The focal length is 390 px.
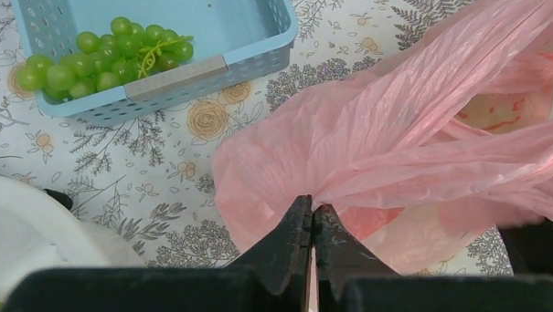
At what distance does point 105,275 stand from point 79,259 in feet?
0.705

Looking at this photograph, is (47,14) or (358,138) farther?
(47,14)

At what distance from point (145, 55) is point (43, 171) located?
15.0 cm

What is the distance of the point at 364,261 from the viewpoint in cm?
8.3

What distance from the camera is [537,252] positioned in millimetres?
181

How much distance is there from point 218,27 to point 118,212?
0.204 m

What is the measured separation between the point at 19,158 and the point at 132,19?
172mm

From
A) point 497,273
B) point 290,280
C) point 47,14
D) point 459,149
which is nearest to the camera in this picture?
point 290,280

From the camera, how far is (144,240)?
374 millimetres

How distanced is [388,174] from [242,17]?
1.028 feet

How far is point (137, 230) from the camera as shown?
0.376 m

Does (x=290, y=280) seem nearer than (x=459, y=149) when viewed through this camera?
Yes

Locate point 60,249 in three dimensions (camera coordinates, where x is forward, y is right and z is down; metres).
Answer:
(0.227, -0.117, 0.051)

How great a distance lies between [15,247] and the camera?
13.69 inches

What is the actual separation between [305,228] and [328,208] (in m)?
0.020

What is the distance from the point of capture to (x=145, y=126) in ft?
1.292

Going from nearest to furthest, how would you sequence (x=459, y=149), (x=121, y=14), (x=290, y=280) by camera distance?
(x=290, y=280) → (x=459, y=149) → (x=121, y=14)

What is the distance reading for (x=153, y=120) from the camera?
1.293 feet

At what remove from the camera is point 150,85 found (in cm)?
31.1

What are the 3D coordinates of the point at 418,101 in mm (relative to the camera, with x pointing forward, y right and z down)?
(159, 59, -23)

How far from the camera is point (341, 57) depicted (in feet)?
1.290

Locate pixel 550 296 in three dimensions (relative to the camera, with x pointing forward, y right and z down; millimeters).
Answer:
(30, 23, 12)

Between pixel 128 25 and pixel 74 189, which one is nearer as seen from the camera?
pixel 128 25
